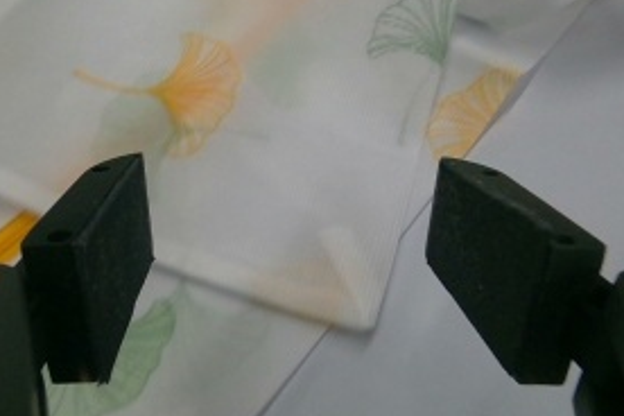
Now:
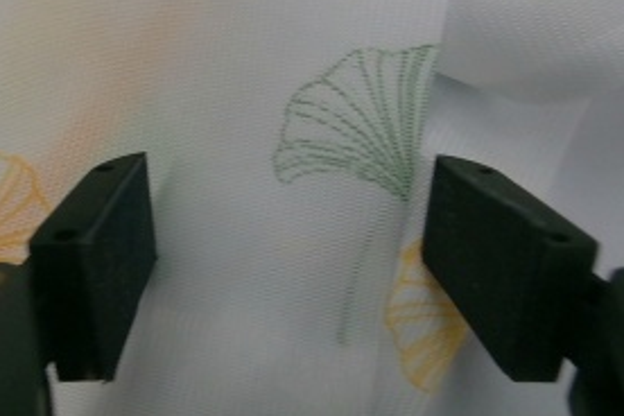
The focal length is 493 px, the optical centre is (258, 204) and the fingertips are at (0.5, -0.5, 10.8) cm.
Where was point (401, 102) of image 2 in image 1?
[443, 14]
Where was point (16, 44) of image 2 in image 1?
out of view
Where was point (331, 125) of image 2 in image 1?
[401, 27]
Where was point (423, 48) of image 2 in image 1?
out of view
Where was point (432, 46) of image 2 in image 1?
out of view
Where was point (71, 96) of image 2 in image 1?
[250, 14]
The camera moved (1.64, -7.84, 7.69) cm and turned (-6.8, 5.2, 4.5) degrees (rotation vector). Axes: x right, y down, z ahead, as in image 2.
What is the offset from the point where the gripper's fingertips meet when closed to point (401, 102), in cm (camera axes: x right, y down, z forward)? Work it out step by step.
In image 1: (443, 14)
Lens distortion: small
Corrected for the turn = (443, 14) rotated by (6.8, -5.2, -4.5) degrees = (384, -63)
Disparity in y = -63 - 102 = -165 px
Pixels from centre = -63 - 204 = -267 px
Depth = (focal length · move down - pixels from centre · move ahead) / disparity = (493 · (-7.84) - (-267) · 7.69) / (-165) = (-3865.12 - (-2053.23)) / (-165) = -1811.89 / (-165) = 11.0 cm
Right of the camera = (x - centre x) · depth / focal length = (401 - 258) · 11.0 / 493 = 3.2 cm
Down from the camera = (y - centre y) · depth / focal length = (102 - 204) · 11.0 / 493 = -2.3 cm
From the fingertips = (right, down, depth) - fingertips = (3.2, -2.3, 11.0) - (0.5, -0.5, 10.8) = (2.7, -1.8, 0.2) cm
If I closed now, would that point be between the fingertips? maybe
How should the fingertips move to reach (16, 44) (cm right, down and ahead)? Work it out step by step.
In image 1: out of view, so can't triangulate
Depth by eye ≈ 12.5 cm
Right of the camera = (x - centre x) · depth / focal length = (16 - 258) · 12.5 / 493 = -6.1 cm
Down from the camera = (y - centre y) · depth / focal length = (44 - 204) · 12.5 / 493 = -4.1 cm
From the fingertips = (right, down, depth) - fingertips = (-6.1, -4.1, 12.5) - (0.5, -0.5, 10.8) = (-6.6, -3.6, 1.7) cm
If I closed now, would that point be between the fingertips? no
